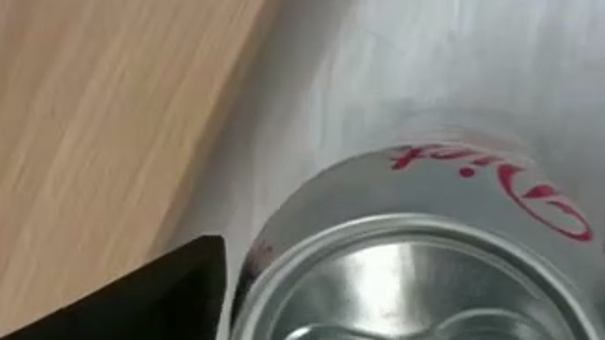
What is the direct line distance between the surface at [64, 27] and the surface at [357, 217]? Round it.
approx. 0.13 metres
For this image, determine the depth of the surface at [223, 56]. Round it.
approx. 0.16 metres
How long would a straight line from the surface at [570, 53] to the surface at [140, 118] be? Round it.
approx. 0.13 metres
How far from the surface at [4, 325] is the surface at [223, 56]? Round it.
approx. 0.11 metres
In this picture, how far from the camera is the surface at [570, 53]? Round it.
approx. 0.18 metres
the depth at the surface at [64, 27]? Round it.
approx. 0.17 metres
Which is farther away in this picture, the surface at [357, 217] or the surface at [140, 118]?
the surface at [140, 118]
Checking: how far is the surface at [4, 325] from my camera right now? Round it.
approx. 0.20 metres
